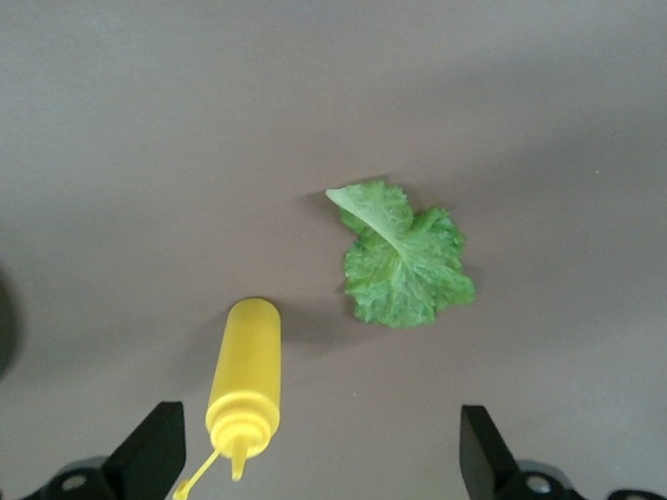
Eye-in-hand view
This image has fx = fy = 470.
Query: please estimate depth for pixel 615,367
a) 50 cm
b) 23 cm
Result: a
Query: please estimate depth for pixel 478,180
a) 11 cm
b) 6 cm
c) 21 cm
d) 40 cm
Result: d
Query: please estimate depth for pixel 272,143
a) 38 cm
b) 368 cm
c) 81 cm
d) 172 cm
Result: a
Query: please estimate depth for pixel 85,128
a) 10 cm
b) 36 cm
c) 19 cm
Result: b
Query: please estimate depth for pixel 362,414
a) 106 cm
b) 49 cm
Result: b
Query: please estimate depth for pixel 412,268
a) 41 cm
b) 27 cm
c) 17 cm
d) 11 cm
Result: a
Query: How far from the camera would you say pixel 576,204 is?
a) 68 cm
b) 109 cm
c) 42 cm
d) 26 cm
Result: c
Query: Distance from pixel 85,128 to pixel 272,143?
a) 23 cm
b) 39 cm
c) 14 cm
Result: c
